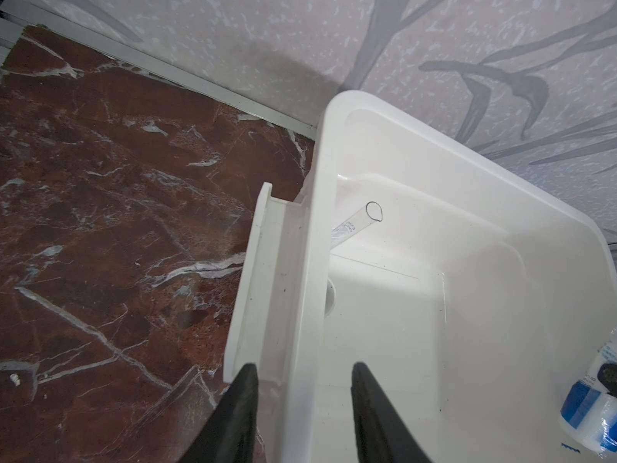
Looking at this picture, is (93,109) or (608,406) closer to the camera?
(608,406)

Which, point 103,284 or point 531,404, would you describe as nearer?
point 103,284

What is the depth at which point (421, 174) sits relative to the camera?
0.229 meters

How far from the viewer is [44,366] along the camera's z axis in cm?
19.6

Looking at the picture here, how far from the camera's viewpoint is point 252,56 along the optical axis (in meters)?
0.308

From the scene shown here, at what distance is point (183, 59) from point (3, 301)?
0.943 ft

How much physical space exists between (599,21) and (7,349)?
57.1 cm

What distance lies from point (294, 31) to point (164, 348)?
1.061ft

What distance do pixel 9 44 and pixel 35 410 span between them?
305 millimetres

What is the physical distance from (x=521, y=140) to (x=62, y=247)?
57.1 centimetres

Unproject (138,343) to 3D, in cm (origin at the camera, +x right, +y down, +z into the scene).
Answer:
(-14.8, 9.1, 22.4)

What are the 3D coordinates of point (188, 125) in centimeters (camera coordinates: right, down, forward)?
(-13.7, -11.2, 29.3)

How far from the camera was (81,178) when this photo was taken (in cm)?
23.7

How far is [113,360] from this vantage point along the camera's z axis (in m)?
0.214

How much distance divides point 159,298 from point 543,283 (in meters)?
0.408

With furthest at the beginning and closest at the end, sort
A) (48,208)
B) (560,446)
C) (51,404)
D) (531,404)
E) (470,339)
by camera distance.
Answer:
(470,339) → (531,404) → (560,446) → (48,208) → (51,404)

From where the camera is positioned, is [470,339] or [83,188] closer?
[83,188]

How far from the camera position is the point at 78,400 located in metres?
0.199

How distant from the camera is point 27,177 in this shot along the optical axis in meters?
0.221

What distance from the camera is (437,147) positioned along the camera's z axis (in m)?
0.205

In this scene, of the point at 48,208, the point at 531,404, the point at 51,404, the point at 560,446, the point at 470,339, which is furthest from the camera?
the point at 470,339

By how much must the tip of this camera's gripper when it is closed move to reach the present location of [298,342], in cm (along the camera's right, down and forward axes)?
(-0.3, -0.4, 2.3)

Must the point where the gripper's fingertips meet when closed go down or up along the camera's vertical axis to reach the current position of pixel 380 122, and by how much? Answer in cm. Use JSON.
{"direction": "up", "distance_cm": 12.5}

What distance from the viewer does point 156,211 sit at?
0.257 meters

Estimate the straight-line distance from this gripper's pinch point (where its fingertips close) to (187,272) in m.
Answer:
0.199

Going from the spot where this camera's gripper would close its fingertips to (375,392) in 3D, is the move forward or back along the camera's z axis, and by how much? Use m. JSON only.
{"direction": "back", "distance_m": 0.017}

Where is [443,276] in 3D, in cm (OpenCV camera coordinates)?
(20.0, 6.3, 38.7)
